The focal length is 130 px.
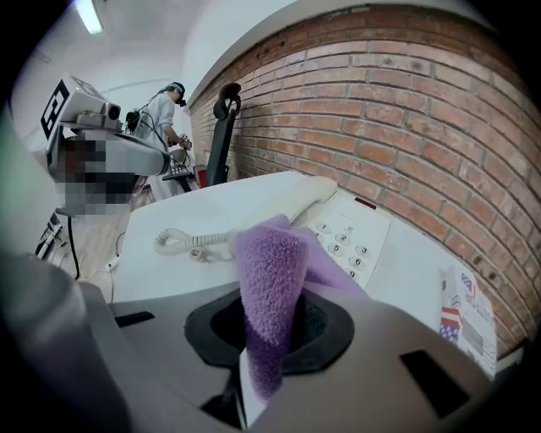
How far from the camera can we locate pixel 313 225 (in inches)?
6.59

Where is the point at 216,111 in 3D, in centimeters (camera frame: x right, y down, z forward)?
(-32.9, -62.7, 60.8)

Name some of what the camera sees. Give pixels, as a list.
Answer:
- coiled cord (190, 241)
- cloth (269, 279)

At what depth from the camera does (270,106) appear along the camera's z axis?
1.715 feet

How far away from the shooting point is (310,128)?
0.426m

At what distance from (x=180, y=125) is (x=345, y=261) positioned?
3119 mm

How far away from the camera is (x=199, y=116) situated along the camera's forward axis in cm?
142.3

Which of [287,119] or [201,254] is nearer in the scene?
[201,254]

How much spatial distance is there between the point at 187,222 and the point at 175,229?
0.127ft

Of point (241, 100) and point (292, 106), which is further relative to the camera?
point (241, 100)

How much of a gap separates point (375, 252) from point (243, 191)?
32.5 cm

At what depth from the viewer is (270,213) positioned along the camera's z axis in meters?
0.157

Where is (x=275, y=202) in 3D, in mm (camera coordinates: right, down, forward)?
(6, -17, 165)

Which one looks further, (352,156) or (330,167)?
(330,167)

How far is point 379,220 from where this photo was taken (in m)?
0.158

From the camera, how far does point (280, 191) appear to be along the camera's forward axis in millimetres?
370

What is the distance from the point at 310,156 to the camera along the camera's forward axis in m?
0.471
